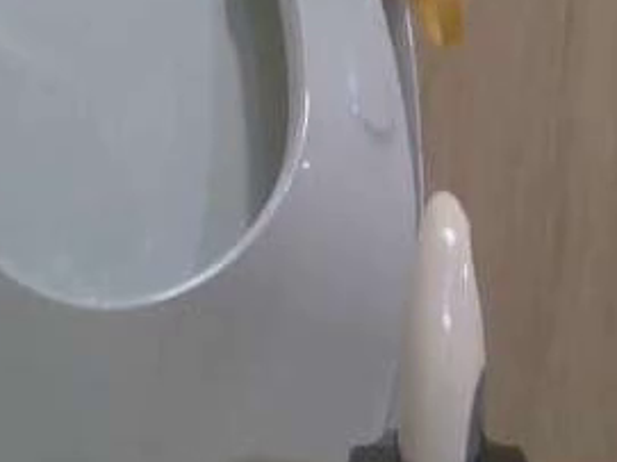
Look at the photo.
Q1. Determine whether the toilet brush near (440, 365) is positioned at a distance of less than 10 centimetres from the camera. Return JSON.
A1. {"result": false}

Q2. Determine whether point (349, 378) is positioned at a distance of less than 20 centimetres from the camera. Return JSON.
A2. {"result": false}

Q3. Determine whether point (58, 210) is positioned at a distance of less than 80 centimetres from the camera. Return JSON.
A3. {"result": true}

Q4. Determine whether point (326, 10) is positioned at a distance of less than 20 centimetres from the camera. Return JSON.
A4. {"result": false}

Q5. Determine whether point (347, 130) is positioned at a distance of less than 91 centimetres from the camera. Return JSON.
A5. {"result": true}

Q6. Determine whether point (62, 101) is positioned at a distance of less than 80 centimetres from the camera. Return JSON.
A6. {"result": true}

